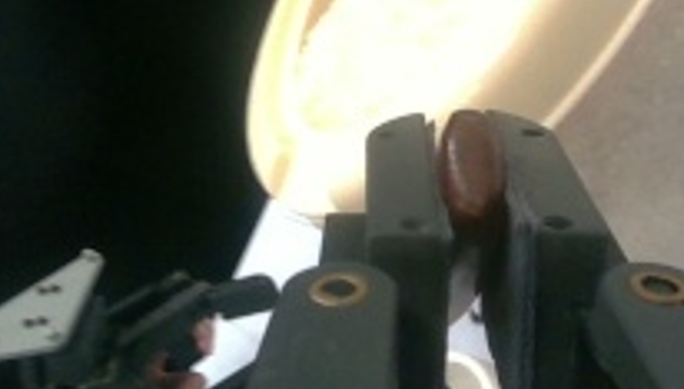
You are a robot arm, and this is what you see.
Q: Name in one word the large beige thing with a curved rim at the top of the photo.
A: Container
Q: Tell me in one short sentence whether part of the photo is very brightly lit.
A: Yes, an area near the top is very brightly lit.
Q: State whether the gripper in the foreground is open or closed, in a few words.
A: Closed on an object
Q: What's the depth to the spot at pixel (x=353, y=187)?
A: The depth is 18.8 cm.
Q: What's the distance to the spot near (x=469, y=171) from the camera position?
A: Looks like 9.3 cm.
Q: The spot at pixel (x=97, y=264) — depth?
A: It's about 41.4 cm away.
